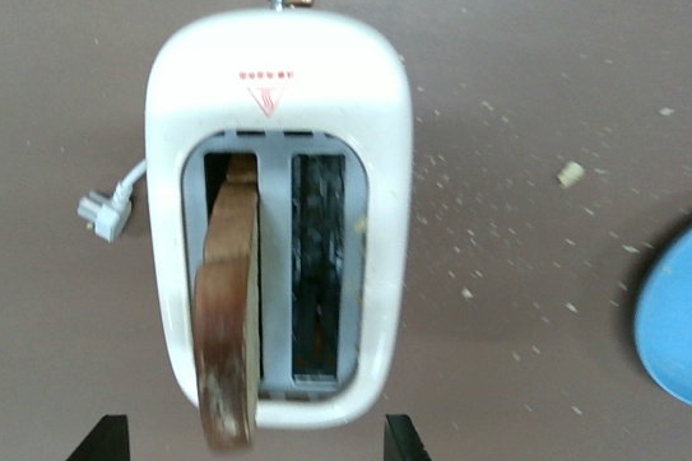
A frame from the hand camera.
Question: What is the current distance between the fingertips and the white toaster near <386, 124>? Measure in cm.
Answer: 13.9 cm

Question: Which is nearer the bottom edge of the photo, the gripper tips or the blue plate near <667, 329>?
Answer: the gripper tips

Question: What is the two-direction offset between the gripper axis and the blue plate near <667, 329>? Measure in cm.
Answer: right: 32.5 cm; down: 3.0 cm

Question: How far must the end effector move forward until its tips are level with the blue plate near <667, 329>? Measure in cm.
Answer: 24.2 cm

